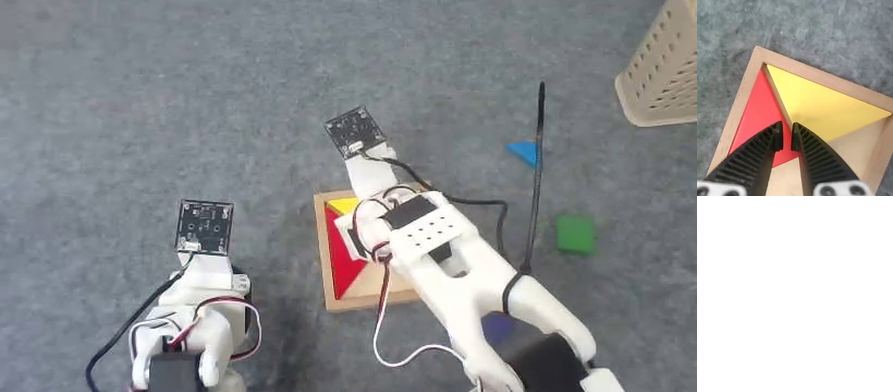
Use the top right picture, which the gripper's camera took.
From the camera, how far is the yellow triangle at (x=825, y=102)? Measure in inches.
That's 5.4 inches.
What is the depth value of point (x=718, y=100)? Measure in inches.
Roughly 5.7 inches.
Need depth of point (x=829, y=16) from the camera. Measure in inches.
Maybe 5.6 inches.
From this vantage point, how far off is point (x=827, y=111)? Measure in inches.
Its depth is about 5.4 inches.
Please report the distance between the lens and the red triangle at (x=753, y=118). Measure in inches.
Its depth is about 5.5 inches.
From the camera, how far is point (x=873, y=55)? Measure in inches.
It's 5.6 inches away.
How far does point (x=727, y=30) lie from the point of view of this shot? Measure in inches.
Depth: 5.6 inches.
